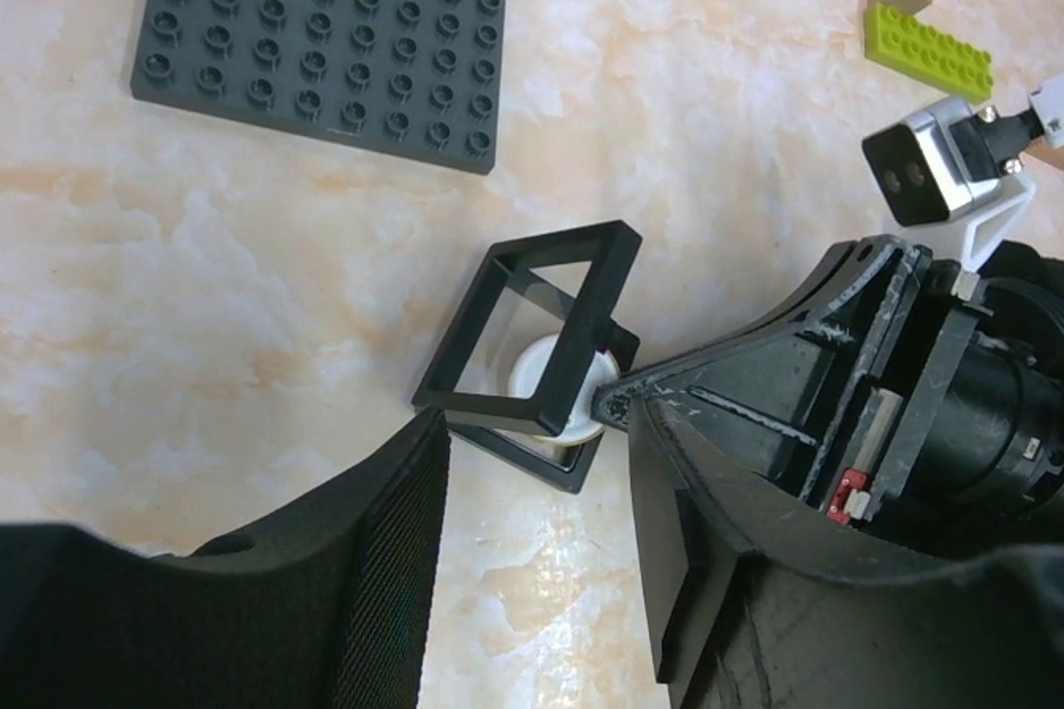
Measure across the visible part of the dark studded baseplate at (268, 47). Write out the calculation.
Real size ~ 12.8 cm
Edge pixels: (139, 39), (499, 62)
Apparent size = sqrt((499 - 139)**2 + (62 - 39)**2) = 361 px
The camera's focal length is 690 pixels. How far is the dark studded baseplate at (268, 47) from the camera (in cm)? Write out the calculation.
Distance = focal length * real size / apparent size = 690 * 12.8 / 361 = 24.5 cm
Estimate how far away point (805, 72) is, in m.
0.370
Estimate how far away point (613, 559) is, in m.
0.271
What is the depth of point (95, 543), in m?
0.037
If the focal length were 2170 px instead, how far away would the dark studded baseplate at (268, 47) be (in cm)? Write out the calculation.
Distance = focal length * real size / apparent size = 2170 * 12.8 / 361 = 76.9 cm
